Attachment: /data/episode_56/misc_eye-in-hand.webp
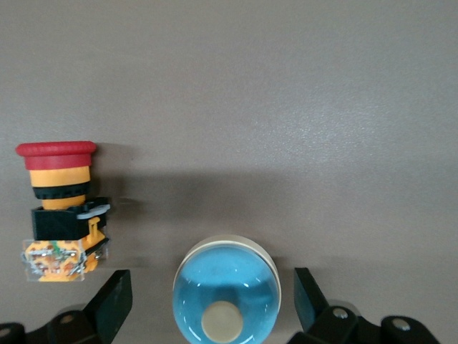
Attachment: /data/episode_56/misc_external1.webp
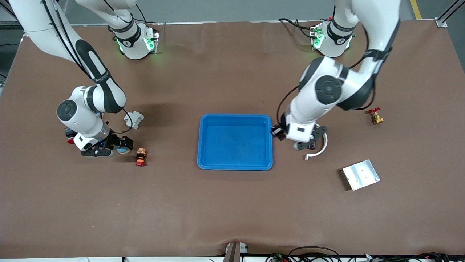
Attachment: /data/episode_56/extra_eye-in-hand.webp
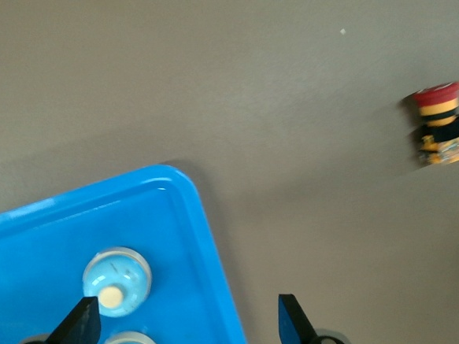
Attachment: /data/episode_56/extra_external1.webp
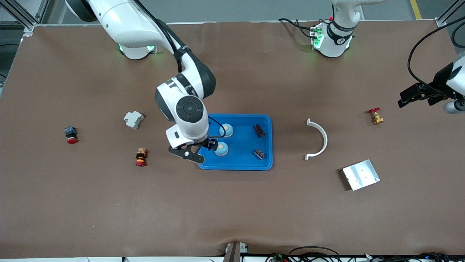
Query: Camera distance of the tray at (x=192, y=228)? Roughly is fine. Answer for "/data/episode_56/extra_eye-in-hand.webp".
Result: Close to 29 centimetres.
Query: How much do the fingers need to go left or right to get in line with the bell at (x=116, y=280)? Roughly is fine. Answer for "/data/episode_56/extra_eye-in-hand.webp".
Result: For the bell at (x=116, y=280): 7 centimetres to the left.
